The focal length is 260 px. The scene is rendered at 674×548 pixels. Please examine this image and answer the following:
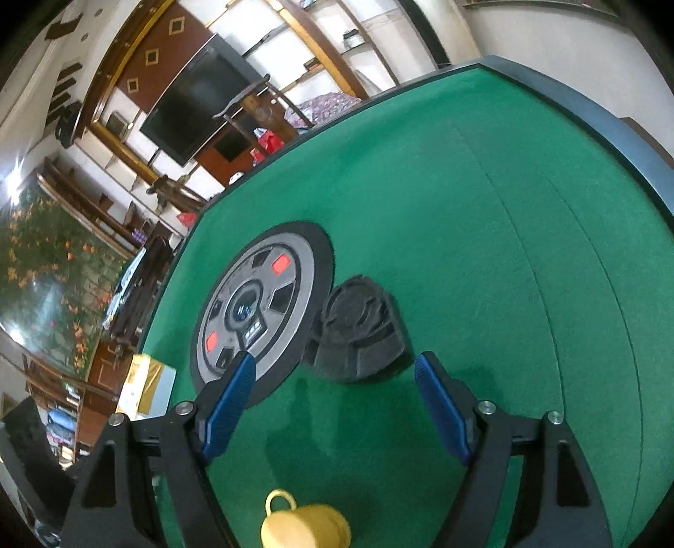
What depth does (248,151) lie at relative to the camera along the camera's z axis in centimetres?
209.3

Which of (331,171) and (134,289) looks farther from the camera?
(134,289)

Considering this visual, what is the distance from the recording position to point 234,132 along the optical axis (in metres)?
1.913

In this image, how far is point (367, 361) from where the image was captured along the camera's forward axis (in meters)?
0.133

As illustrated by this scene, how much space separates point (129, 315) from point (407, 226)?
188.0 centimetres

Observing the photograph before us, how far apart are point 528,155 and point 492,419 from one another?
0.716 ft

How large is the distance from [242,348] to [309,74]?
2.118m

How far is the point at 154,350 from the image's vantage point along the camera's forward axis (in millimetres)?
407

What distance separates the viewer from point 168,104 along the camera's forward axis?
1507mm

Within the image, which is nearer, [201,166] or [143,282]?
[143,282]

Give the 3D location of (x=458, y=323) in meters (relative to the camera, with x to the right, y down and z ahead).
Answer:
(0.071, 0.023, 0.138)

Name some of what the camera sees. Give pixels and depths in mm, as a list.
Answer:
- hub (257, 307): 261 mm

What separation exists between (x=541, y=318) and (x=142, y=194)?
3541 millimetres

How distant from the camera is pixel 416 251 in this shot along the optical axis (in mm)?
184

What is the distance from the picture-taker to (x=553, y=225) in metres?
0.124

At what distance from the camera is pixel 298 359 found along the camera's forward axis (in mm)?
194

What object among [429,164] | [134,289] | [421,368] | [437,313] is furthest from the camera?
[134,289]

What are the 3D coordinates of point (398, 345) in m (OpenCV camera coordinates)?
(0.032, 0.031, 0.128)
